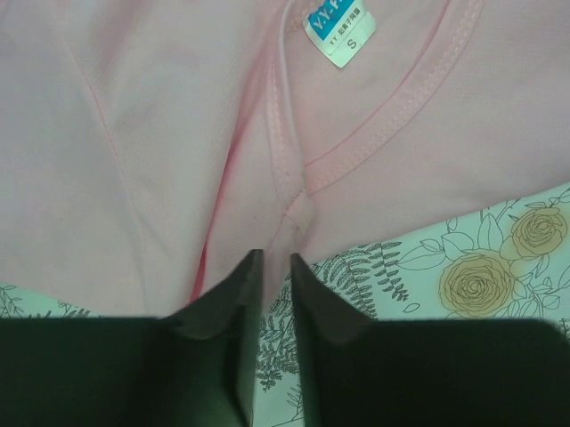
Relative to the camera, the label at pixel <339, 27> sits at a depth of 0.158 m.
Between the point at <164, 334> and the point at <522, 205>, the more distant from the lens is the point at <522, 205>.
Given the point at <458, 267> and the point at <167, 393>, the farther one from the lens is the point at <458, 267>.
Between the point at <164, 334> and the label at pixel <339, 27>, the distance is 0.162 m.
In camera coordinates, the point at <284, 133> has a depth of 0.170 m.
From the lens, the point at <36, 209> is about 0.195 m away.
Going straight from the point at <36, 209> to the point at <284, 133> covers 0.146 m.
